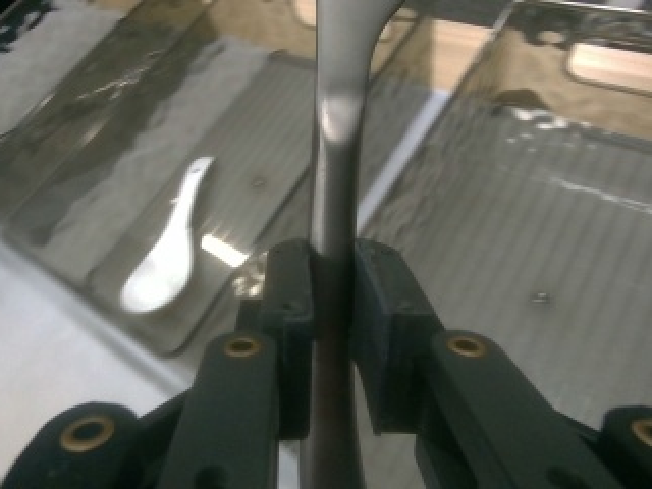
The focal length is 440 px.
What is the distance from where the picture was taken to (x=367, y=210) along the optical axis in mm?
294

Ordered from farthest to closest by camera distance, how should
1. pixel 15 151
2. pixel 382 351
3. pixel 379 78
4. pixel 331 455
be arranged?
pixel 15 151 > pixel 379 78 > pixel 331 455 > pixel 382 351

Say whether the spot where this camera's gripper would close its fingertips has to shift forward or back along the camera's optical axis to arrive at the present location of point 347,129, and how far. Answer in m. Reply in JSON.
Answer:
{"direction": "back", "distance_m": 0.028}

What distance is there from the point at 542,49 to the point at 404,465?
24.2 cm

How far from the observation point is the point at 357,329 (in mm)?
85

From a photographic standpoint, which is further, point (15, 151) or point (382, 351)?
point (15, 151)

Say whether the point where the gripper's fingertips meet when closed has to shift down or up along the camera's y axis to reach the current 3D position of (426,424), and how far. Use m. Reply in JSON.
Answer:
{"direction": "down", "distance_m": 0.021}

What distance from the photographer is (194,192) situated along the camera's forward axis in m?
0.309

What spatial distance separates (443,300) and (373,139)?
0.104 m

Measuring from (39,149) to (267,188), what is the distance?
16.8 cm

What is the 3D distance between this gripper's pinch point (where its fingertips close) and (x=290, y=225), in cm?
11.2

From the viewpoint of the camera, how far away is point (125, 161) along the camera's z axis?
32.3 cm

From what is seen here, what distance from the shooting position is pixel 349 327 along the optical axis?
0.297 ft

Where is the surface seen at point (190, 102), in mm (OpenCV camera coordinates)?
(-110, -115, 352)

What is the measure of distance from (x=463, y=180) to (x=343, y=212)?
221 millimetres

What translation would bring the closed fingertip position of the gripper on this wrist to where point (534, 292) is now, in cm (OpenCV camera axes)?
(11.2, 1.9, 13.4)

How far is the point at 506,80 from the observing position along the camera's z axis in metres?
0.292

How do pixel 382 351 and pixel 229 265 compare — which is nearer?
pixel 382 351

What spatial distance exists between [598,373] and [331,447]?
18.6 centimetres

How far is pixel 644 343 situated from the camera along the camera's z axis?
22.7 centimetres

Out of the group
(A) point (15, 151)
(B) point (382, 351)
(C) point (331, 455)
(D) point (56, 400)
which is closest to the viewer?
(B) point (382, 351)

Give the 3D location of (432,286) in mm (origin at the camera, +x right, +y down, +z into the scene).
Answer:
(61, 24, 259)

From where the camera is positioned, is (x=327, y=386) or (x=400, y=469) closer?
(x=327, y=386)

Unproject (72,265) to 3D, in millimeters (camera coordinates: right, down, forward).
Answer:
(-177, 15, 295)

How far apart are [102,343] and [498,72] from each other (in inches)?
12.02

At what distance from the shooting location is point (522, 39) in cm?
26.5

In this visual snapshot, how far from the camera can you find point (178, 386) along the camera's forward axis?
0.259 m
